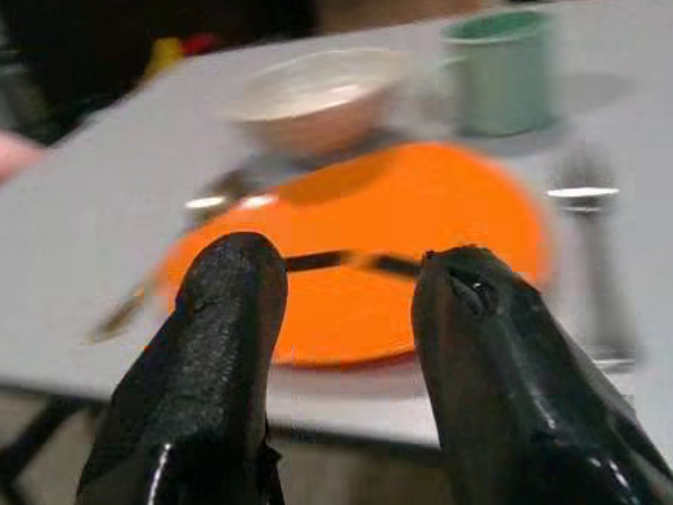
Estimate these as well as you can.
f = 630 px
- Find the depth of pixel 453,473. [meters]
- About 0.085 metres
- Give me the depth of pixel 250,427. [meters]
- About 0.066 metres
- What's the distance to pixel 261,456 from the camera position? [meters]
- About 0.075 metres
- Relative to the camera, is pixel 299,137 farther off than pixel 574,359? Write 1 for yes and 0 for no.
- 1
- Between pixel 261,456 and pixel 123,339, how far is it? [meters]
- About 0.343 metres
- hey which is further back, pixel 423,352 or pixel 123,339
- Pixel 123,339
